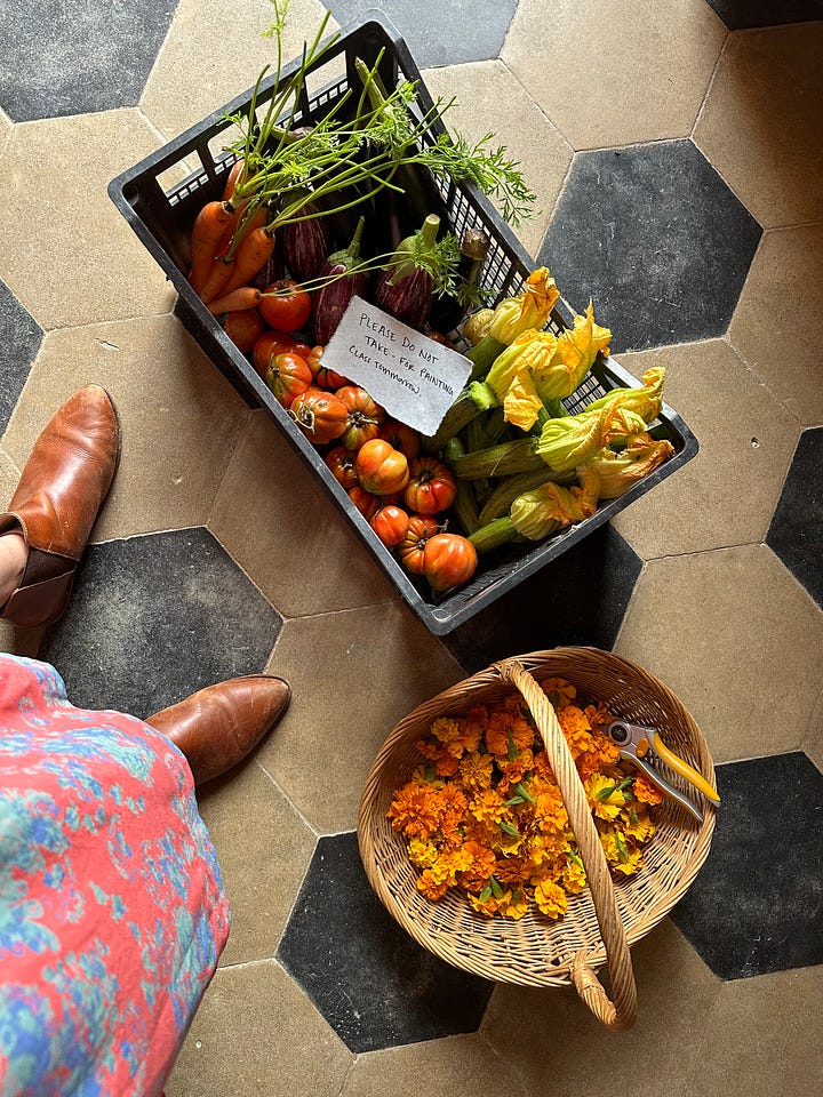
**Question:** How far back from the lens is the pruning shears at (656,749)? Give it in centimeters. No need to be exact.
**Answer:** It's about 135 centimeters away.

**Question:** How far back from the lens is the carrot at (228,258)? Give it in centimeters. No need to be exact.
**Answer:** It's about 129 centimeters away.

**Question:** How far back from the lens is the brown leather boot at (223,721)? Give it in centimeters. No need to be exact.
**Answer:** It's about 144 centimeters away.

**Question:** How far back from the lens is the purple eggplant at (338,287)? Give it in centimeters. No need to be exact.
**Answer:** It's about 131 centimeters away.

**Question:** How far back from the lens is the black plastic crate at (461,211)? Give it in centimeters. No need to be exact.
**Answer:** It's about 135 centimeters away.

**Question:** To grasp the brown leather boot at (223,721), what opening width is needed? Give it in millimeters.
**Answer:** 91 millimeters, roughly.

